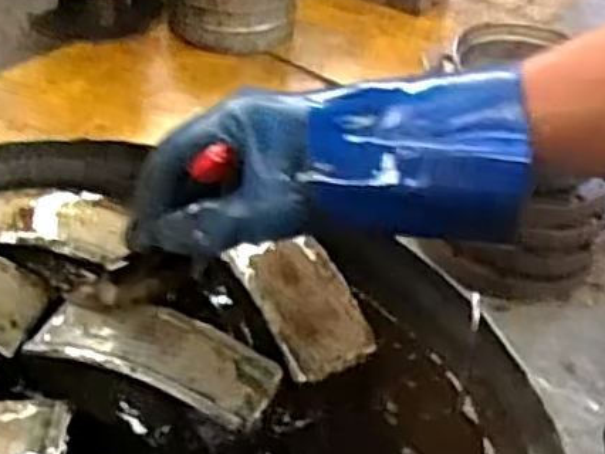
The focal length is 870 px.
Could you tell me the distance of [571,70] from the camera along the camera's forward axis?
410 millimetres

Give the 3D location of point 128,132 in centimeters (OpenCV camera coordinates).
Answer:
(-30.0, -16.3, 149.5)

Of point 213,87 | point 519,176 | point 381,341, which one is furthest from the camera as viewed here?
point 213,87

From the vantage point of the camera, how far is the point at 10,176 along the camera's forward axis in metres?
0.693

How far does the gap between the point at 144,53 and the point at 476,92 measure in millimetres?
1329

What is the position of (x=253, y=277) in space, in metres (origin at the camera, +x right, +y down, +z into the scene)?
(-0.033, 0.033, 0.582)

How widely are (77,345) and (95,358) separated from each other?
0.017 meters

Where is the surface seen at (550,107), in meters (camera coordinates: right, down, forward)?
(0.116, -0.056, 0.411)

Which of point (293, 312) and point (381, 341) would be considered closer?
point (293, 312)

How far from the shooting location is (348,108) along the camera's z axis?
0.450m

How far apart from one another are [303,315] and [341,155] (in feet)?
0.551

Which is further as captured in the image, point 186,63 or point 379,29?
point 379,29

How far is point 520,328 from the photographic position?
3.872 ft

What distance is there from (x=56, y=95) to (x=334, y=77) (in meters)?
0.546

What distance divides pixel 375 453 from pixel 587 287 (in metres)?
0.745

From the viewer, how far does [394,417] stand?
0.598 metres

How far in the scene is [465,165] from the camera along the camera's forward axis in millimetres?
414

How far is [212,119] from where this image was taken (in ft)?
1.472

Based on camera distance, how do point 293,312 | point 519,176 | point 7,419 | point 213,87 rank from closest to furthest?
point 519,176
point 7,419
point 293,312
point 213,87

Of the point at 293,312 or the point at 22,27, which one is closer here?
the point at 293,312

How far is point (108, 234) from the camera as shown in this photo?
0.617 metres

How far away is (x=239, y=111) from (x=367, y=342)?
200 mm

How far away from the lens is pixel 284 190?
43.8 centimetres
